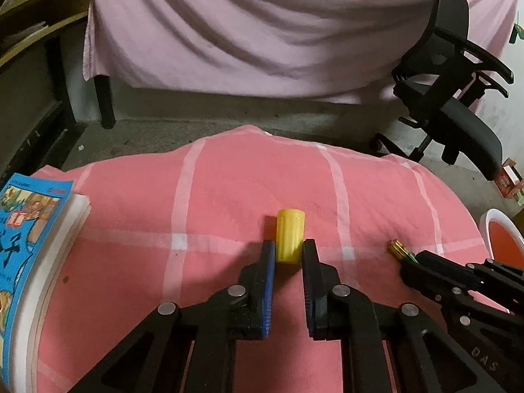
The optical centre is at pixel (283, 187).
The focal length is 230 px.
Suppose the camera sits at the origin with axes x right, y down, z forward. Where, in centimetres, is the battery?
(8.3, 4.4, 15.0)
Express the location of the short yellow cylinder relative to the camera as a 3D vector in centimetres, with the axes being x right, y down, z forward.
(0.2, 2.5, 12.1)
